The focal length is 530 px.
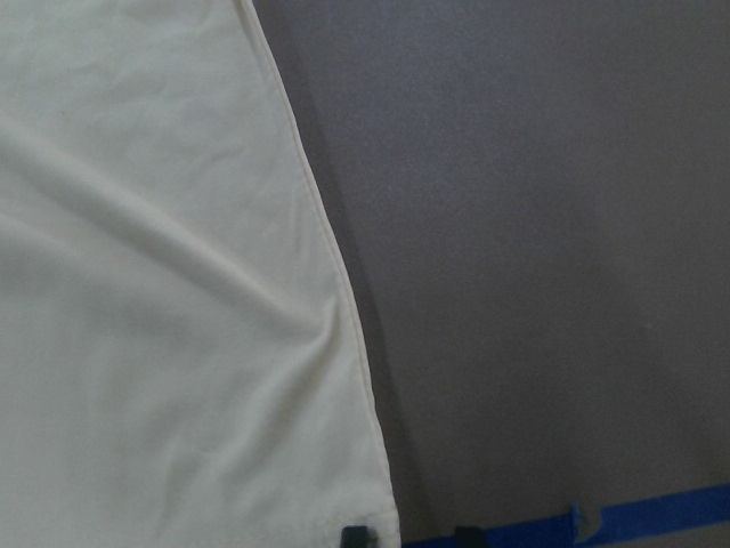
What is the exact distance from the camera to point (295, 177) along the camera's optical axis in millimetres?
197

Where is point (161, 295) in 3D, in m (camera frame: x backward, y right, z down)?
(-0.184, -0.072, 0.008)

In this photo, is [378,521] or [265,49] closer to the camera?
[378,521]

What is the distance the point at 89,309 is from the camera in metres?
0.184

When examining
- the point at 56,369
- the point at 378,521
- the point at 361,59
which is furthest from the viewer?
the point at 361,59

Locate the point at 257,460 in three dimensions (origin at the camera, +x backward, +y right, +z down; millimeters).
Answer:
(-166, -34, 59)

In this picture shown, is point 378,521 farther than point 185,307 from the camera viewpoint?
No

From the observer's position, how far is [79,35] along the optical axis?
8.78 inches

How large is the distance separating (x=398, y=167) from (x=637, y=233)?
8.8 centimetres

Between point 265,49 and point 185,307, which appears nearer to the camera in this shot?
point 185,307

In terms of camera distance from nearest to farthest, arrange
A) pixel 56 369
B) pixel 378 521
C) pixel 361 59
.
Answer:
pixel 378 521 < pixel 56 369 < pixel 361 59

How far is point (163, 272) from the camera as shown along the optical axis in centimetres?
18.7

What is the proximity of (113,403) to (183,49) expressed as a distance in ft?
0.472

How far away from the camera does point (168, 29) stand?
8.80 inches

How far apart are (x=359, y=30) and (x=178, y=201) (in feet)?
0.336

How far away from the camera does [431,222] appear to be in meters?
0.191

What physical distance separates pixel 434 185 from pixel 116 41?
0.486 feet

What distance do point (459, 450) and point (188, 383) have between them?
9.1 cm

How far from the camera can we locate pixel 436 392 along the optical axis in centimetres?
17.2

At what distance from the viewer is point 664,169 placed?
19.3 cm

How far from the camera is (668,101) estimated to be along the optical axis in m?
0.201

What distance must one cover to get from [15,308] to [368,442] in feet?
0.434

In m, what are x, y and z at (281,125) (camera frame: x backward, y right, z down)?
(-0.206, -0.033, -0.058)
